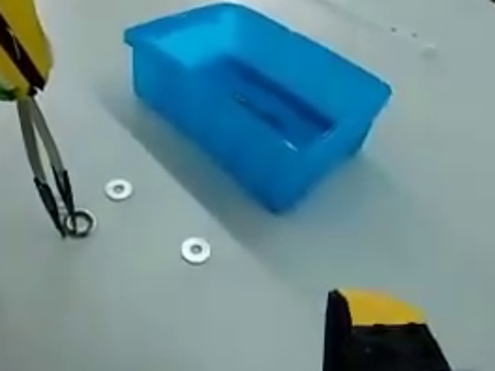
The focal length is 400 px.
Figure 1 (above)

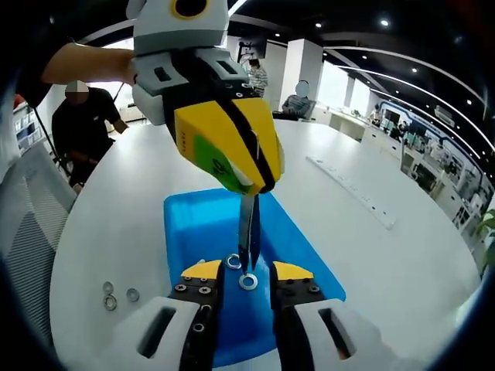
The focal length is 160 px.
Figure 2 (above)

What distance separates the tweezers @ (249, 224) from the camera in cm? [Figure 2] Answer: 9.2 centimetres
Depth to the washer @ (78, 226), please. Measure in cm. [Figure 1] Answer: 20.4 centimetres
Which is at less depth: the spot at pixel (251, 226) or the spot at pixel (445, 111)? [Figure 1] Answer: The spot at pixel (251, 226)
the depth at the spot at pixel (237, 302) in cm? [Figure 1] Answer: 19.8 centimetres
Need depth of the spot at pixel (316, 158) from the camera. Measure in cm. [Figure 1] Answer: 21.5 centimetres
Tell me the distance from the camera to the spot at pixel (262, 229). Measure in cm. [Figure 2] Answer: 20.4 centimetres
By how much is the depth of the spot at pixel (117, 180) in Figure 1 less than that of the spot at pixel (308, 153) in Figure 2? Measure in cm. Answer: 23.1 centimetres
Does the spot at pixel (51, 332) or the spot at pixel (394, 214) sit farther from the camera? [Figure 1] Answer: The spot at pixel (394, 214)
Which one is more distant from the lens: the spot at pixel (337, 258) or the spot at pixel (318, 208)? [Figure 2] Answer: The spot at pixel (318, 208)
